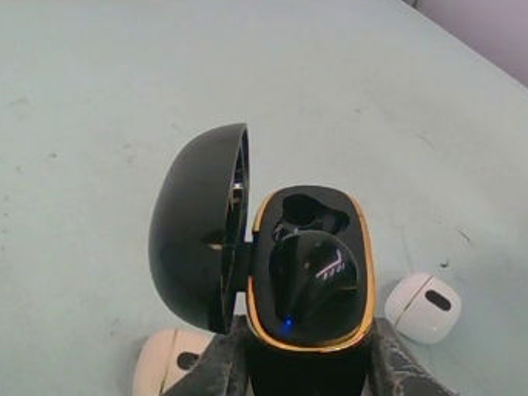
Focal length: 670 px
Q1. Edge to edge, how wide is the black earbud near <311, 262>? Reply in plain English.
A1. The black earbud near <311, 262> is roughly 1.5 centimetres across.

Q2. What's the depth of the black earbud near <311, 262> in this frame? Reply in plain English.
A2. From the viewpoint of this photo, the black earbud near <311, 262> is 11.8 centimetres away.

